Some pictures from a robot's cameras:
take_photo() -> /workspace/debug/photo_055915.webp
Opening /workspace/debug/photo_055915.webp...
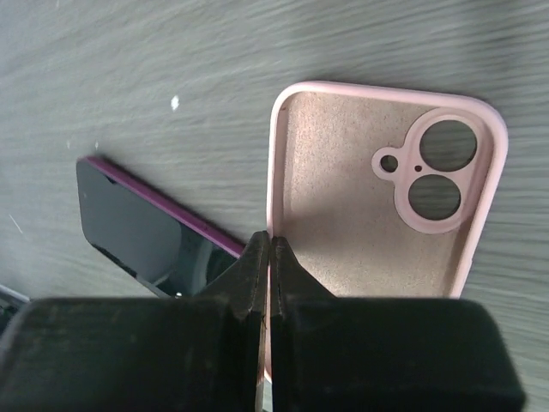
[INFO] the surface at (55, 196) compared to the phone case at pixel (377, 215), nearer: The phone case at pixel (377, 215)
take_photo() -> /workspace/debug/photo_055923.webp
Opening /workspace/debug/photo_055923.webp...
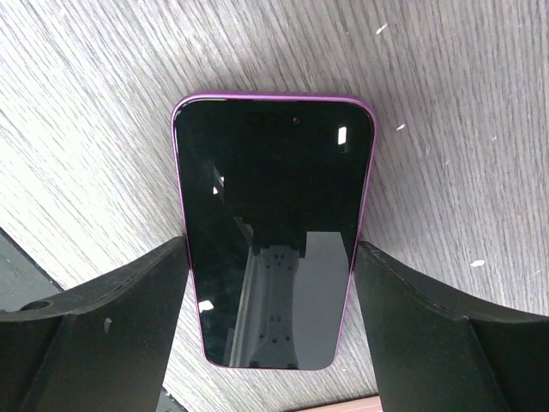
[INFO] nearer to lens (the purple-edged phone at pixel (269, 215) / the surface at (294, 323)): The purple-edged phone at pixel (269, 215)
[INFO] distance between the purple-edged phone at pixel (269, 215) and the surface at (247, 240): 0.015 m
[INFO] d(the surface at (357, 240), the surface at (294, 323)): 0.054 m
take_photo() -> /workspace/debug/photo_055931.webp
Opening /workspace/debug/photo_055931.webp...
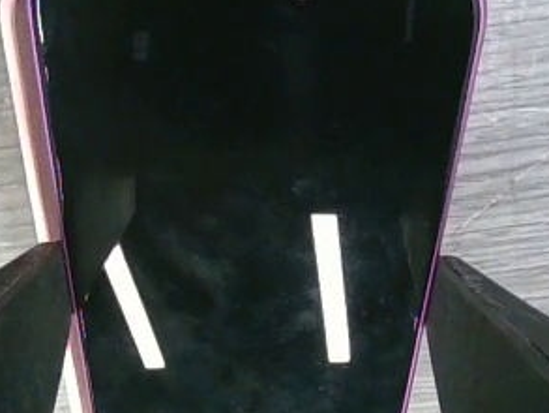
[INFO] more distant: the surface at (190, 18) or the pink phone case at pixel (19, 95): The pink phone case at pixel (19, 95)
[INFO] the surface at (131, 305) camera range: 0.144 m
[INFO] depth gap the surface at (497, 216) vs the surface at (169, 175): 0.047 m
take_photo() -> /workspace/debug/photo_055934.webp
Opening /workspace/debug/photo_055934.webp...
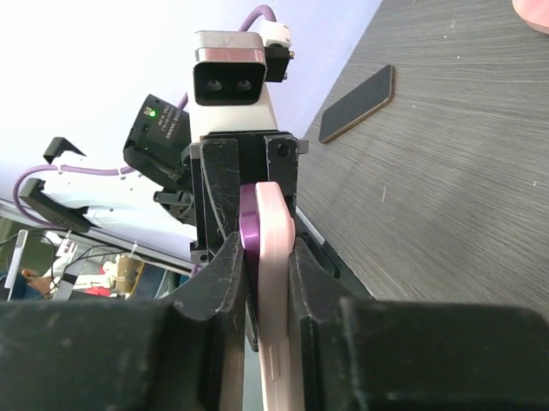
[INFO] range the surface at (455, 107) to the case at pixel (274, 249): 0.353 m
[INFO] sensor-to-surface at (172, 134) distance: 0.278 m
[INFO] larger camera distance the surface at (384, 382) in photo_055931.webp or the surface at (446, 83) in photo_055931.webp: The surface at (384, 382) in photo_055931.webp
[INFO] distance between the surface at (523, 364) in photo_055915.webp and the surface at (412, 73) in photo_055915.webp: 0.105 m
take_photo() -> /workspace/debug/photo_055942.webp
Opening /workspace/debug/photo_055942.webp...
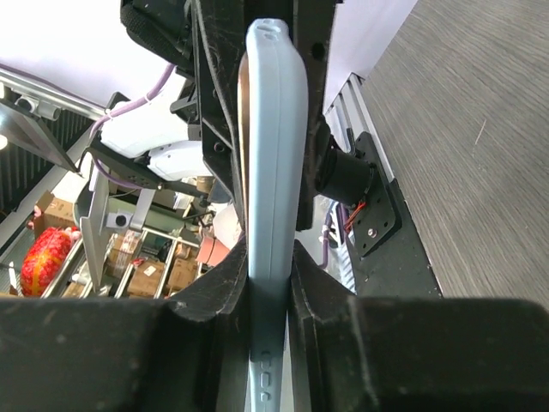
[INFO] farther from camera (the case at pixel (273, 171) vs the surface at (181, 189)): The surface at (181, 189)
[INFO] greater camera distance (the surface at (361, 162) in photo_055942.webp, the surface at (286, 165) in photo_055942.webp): The surface at (361, 162) in photo_055942.webp
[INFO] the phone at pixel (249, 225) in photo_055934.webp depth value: 0.123 m
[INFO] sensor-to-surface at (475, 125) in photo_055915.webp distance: 0.097 m
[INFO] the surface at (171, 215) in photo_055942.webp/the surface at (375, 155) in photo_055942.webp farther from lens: The surface at (171, 215) in photo_055942.webp
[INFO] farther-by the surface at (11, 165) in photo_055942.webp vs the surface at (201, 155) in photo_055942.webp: 2.666 m
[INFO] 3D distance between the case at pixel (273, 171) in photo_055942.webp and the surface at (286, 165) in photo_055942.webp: 0.003 m
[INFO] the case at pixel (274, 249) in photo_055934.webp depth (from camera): 0.115 m
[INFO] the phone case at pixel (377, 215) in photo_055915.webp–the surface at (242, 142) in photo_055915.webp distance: 0.065 m
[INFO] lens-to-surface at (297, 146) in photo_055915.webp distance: 0.132 m
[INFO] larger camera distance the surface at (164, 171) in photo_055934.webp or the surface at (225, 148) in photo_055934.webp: The surface at (164, 171) in photo_055934.webp
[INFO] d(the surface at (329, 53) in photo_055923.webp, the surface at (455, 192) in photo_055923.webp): 0.076 m
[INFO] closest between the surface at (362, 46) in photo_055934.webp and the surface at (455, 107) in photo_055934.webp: The surface at (455, 107) in photo_055934.webp
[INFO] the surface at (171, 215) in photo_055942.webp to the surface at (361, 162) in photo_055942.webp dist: 3.509 m
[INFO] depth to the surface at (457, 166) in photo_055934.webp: 0.343 m
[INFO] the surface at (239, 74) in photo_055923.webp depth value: 0.114 m
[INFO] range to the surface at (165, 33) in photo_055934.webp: 0.615 m
